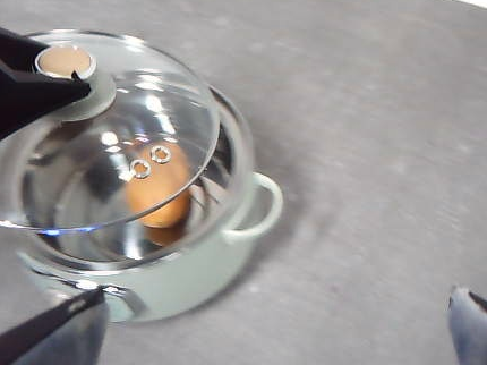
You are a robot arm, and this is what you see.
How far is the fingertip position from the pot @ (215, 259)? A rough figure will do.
13 in
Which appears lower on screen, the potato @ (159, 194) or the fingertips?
the fingertips
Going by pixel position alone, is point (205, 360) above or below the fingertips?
below
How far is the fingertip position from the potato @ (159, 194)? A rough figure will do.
15 in
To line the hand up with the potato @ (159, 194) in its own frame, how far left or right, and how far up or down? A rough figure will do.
5 in to the left, 4 in down
